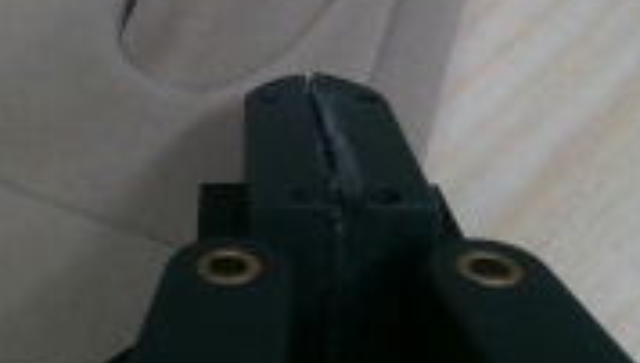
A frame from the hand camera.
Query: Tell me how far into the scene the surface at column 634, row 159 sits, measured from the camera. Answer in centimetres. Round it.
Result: The depth is 13 cm.
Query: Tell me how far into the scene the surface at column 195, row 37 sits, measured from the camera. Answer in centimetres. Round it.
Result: The depth is 11 cm.
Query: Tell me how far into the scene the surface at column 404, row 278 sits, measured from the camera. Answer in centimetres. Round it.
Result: The depth is 8 cm.
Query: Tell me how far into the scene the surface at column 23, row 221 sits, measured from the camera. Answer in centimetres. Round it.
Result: The depth is 9 cm.
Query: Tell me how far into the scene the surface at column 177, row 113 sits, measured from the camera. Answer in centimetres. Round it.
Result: The depth is 10 cm.
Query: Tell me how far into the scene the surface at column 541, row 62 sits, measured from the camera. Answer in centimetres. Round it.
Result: The depth is 13 cm.
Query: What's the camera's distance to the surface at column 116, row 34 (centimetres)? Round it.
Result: Maybe 11 cm.
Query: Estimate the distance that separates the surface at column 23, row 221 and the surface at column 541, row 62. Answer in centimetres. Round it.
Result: Approximately 9 cm.
